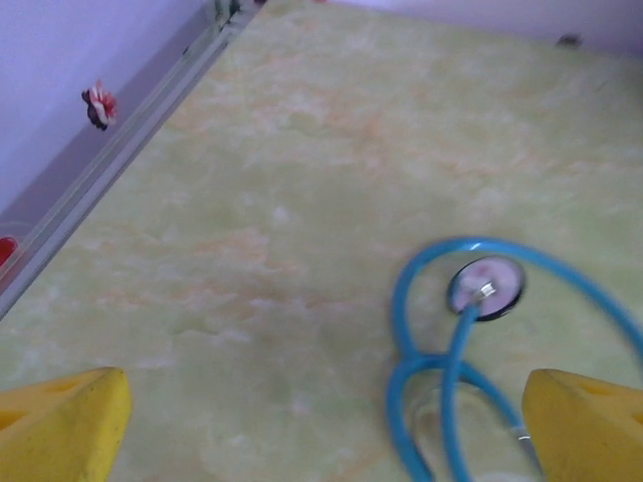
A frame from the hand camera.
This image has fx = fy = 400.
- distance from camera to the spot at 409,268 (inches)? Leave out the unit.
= 10.0
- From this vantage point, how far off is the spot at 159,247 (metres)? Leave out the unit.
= 0.269
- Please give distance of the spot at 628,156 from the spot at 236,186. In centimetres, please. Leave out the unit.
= 32.2
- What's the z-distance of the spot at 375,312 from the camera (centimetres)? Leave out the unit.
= 24.5
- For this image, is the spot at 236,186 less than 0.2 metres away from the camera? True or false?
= false
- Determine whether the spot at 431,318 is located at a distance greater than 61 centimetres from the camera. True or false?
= false
